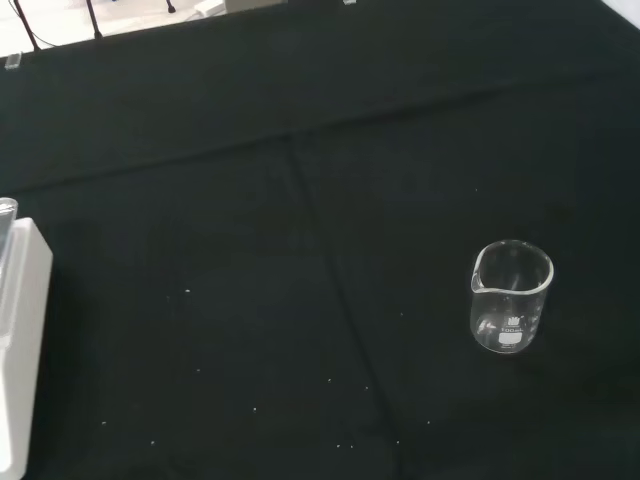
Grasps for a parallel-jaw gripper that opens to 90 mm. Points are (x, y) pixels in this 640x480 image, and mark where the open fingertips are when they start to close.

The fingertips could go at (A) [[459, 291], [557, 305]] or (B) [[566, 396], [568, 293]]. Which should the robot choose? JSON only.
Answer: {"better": "A", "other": "slips"}

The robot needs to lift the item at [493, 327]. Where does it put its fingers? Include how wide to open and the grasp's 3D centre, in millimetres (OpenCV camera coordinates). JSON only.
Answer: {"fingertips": [[458, 280], [561, 304]], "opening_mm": 74, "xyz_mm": [138, 38, 456]}

